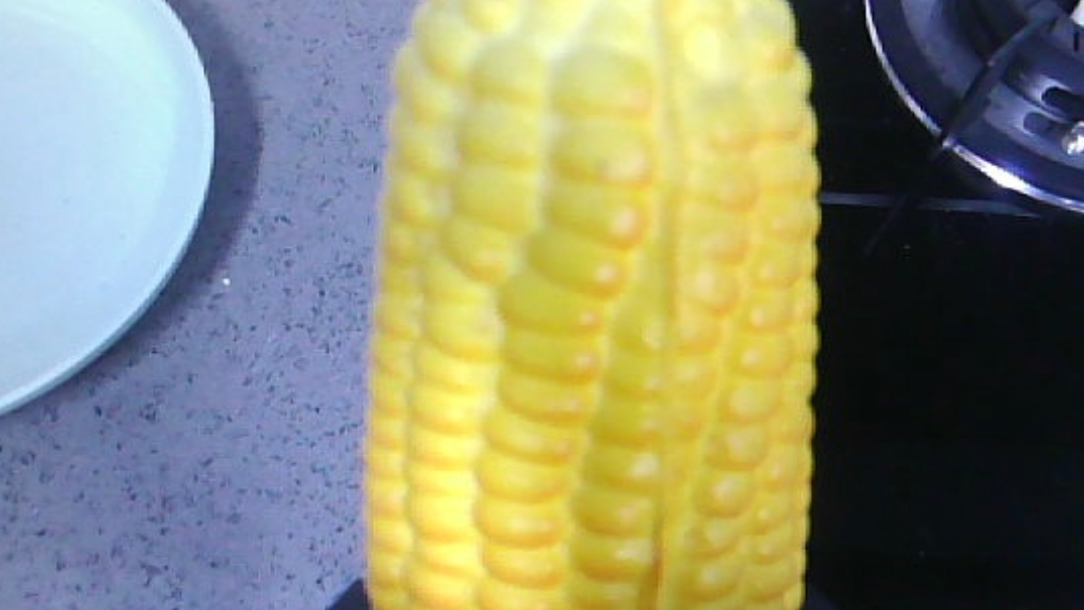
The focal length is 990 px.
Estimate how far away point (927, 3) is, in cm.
38.4
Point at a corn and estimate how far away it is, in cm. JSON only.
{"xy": [594, 312], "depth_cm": 8.3}
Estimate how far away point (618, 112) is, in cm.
8.0
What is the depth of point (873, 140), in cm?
36.9
